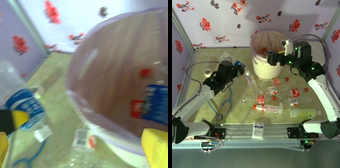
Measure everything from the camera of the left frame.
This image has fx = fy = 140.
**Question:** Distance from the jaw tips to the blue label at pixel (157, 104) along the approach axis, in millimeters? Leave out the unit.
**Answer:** 168

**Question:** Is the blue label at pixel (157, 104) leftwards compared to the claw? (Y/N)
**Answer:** N

